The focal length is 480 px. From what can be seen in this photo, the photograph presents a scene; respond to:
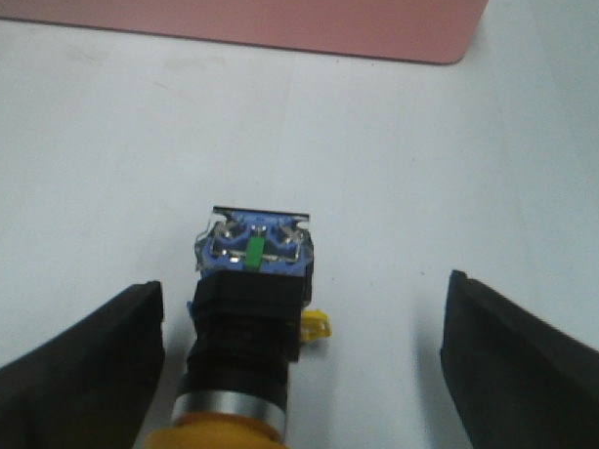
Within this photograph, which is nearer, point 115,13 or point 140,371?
point 140,371

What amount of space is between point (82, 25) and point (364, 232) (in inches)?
7.76

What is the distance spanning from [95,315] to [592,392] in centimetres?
8.4

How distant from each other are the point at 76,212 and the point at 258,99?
0.096 metres

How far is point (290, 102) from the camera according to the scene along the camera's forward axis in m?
0.228

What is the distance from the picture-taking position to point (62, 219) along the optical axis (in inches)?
7.51

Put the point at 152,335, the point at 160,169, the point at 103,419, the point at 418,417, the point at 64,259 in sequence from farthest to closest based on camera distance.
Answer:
the point at 160,169 → the point at 64,259 → the point at 418,417 → the point at 152,335 → the point at 103,419

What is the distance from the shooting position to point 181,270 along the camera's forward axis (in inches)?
7.00

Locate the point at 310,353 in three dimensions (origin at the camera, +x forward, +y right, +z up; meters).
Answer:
(0.161, 0.004, -0.043)

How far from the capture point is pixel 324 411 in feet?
0.494

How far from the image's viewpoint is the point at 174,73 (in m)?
0.241

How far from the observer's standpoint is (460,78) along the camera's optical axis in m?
0.236

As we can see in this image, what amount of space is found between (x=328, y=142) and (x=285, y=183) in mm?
30

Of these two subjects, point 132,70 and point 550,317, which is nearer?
point 550,317

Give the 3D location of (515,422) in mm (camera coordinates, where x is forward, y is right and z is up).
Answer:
(84, 37, -34)

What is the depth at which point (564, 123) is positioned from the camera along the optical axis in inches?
8.66

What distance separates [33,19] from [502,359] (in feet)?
0.943

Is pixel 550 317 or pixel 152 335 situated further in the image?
pixel 550 317

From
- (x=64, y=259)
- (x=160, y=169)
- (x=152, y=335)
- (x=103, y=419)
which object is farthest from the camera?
(x=160, y=169)

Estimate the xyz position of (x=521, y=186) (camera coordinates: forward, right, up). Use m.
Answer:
(0.200, 0.092, 0.016)

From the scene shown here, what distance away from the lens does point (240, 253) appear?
0.148 m

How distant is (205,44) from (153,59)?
0.028 metres

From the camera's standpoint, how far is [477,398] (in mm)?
98
